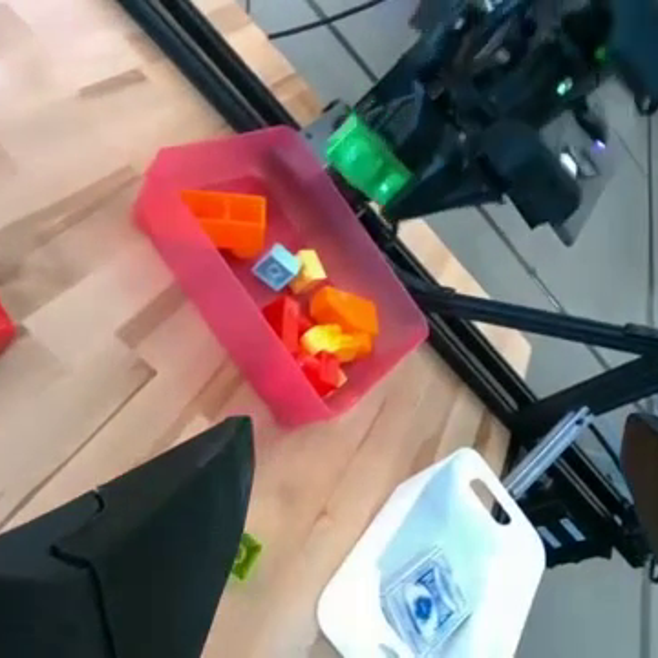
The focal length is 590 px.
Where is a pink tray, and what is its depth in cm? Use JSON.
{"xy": [253, 163], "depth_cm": 60.6}
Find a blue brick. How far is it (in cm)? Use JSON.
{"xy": [278, 265], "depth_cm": 54.7}
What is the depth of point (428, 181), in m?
0.38
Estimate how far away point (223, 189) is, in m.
0.57
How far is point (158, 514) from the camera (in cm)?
7.1
